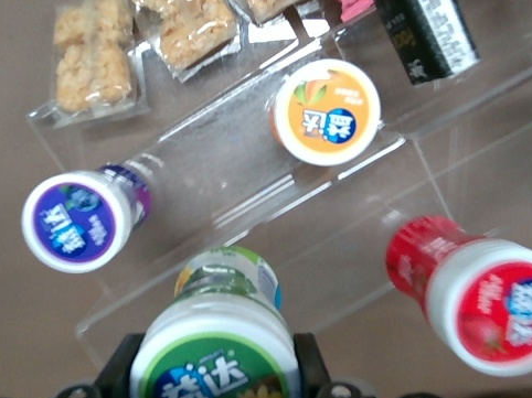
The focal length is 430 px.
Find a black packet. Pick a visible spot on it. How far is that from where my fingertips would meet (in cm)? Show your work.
Where the fingertips would meet: pixel (223, 349), depth ≈ 15.5 cm
Black packet: pixel (415, 1), depth ≈ 23.9 cm
Forward = object depth - fingertip depth = 23.9 - 15.5 = 8.4 cm
Right of the fingertips ≈ 10.4 cm
Down from the fingertips ≈ -16.8 cm
Total distance = √(forward² + right² + down²) = √(8.4² + 10.4² + (-16.8)²) = 21.5 cm
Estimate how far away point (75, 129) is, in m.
0.389
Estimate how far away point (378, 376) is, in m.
0.425
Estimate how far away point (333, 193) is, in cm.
39.6
